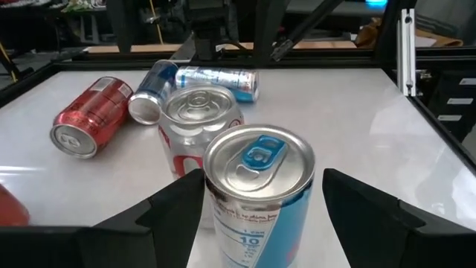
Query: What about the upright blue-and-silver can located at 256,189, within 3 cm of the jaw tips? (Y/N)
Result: Y
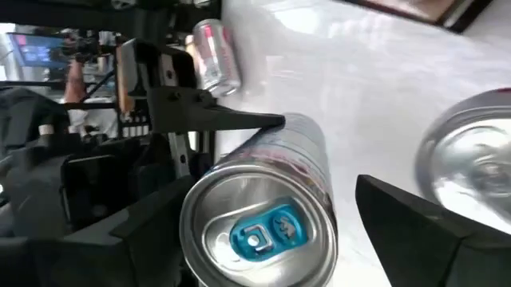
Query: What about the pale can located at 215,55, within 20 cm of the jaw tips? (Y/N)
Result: N
